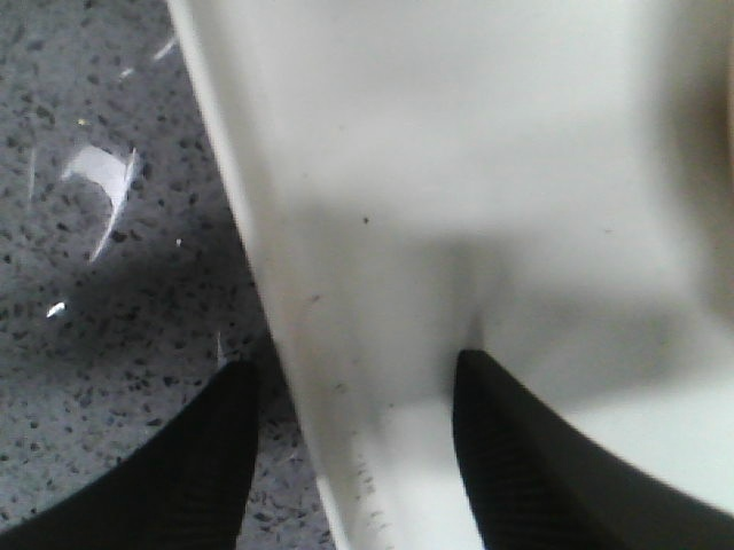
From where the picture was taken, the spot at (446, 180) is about 4.6 inches away.
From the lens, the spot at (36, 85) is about 4.6 inches away.
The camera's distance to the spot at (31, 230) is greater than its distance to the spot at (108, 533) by 2.5 inches.
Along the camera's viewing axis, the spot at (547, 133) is 4.5 inches out.
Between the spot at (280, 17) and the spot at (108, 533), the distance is 3.6 inches.
